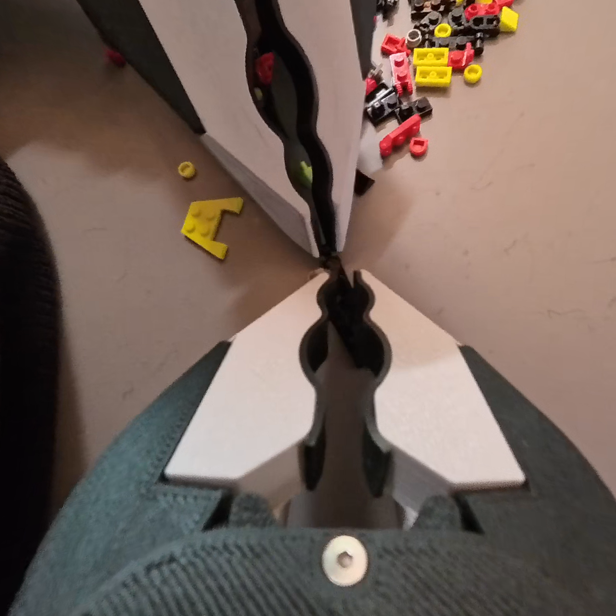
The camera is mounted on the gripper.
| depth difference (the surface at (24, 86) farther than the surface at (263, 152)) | 10.1 centimetres |
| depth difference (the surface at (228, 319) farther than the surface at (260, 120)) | 5.3 centimetres |
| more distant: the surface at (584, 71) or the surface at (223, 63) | The surface at (584, 71) |
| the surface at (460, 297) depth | 15.2 centimetres |
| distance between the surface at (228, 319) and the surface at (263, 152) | 7.9 centimetres |
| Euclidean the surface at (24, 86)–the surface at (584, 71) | 29.5 centimetres |
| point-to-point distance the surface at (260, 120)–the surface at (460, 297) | 10.4 centimetres |
